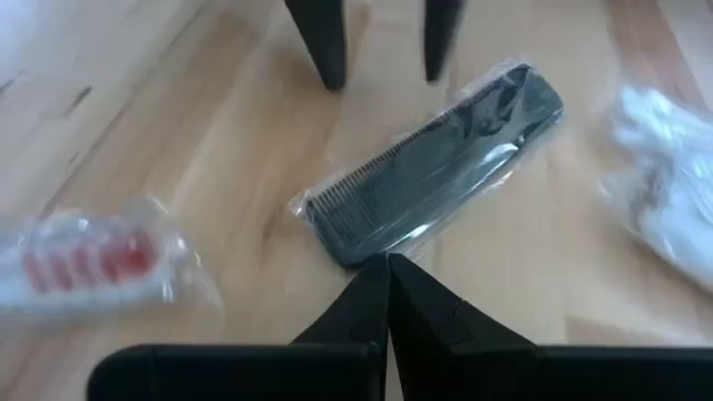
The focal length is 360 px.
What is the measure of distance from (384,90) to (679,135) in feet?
0.39

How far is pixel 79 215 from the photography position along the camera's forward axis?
0.348 feet

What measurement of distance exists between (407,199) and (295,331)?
0.173 ft

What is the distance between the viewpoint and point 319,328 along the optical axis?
61mm

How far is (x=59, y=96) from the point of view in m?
0.13

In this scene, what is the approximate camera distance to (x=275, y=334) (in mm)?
98

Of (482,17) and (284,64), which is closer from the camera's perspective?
(284,64)

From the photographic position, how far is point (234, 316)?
3.88 inches

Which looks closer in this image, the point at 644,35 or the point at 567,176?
the point at 567,176

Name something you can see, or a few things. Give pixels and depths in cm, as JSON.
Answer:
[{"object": "red-and-white packet", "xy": [95, 258], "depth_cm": 9.9}, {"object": "black comb", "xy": [429, 157], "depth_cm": 12.6}]

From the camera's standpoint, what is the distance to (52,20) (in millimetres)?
146

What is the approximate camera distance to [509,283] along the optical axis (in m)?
0.12

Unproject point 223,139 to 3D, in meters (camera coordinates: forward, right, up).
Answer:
(0.128, -0.048, 0.023)

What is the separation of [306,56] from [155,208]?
0.09 m

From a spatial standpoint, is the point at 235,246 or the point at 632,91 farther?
the point at 632,91

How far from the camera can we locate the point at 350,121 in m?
0.14

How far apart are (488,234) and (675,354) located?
90mm

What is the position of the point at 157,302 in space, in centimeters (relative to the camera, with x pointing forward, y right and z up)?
(9.8, -5.5, -2.7)
